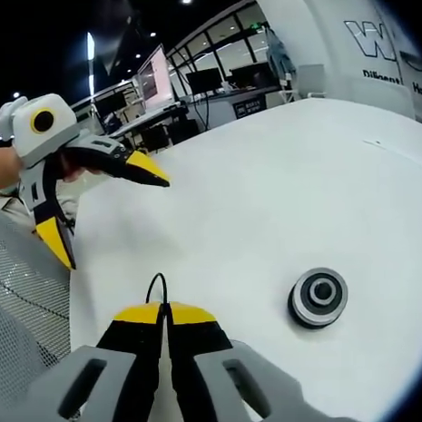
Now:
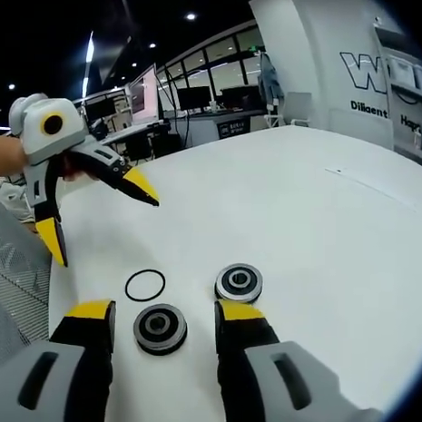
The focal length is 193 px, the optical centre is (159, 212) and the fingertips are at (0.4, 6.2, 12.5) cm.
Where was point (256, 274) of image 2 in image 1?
[340, 283]
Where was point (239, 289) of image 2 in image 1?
[321, 307]
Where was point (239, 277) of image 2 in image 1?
[321, 288]
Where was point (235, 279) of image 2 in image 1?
[317, 291]
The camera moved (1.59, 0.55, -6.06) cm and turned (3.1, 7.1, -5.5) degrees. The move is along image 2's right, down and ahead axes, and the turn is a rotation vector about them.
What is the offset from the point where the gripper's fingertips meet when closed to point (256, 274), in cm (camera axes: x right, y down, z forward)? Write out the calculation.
In image 1: (340, 283)
Lens distortion: too large to triangulate
Depth by eye ≈ 14.7 cm
Right of the camera ≈ 8.5 cm
Down from the camera ≈ 5.4 cm
From the fingertips = (right, down, depth) - fingertips = (8.5, 5.4, 14.7) - (0.4, 6.2, 12.5) = (8.1, -0.8, 2.2) cm
Between the fingers? no
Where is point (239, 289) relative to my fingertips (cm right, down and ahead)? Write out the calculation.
In image 1: (321, 307)
Lens distortion: too large to triangulate
Depth by eye ≈ 13.9 cm
Right of the camera ≈ 6.5 cm
Down from the camera ≈ 6.3 cm
From the fingertips = (right, down, depth) - fingertips = (6.5, 6.3, 13.9) - (0.4, 6.2, 12.5) = (6.1, 0.1, 1.4) cm
Between the fingers? no
